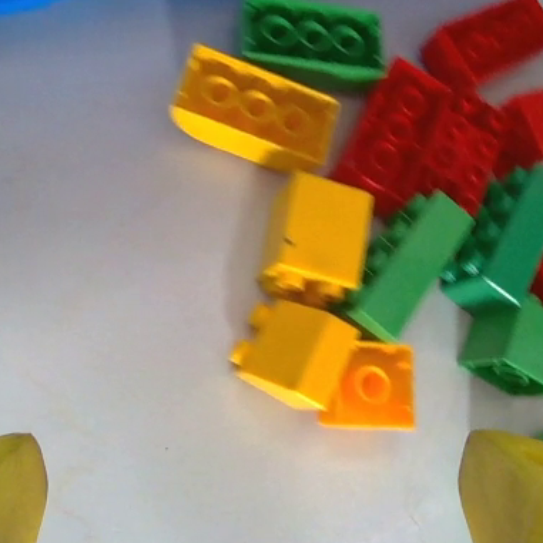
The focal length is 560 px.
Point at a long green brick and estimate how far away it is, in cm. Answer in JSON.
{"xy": [490, 274], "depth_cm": 22.2}
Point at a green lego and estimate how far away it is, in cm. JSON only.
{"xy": [418, 242], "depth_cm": 21.7}
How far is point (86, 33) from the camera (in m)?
0.24
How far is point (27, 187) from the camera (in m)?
0.22
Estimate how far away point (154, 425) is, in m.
0.21
